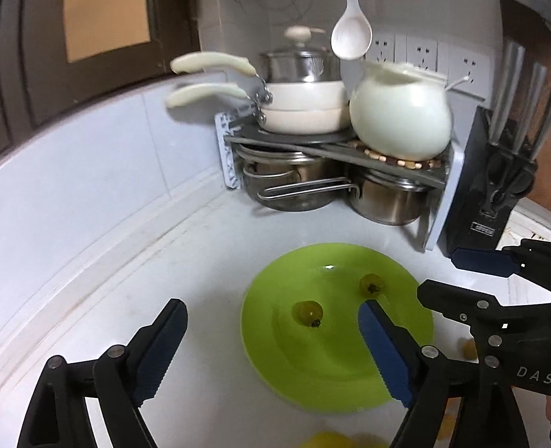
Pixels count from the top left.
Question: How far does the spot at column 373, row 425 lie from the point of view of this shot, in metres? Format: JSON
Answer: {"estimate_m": 0.158}

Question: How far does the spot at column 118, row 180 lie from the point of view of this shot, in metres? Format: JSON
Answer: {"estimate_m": 0.317}

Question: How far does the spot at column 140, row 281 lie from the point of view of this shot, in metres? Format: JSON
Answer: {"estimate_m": 0.321}

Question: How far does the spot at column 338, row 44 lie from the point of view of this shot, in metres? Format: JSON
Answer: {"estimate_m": 0.301}

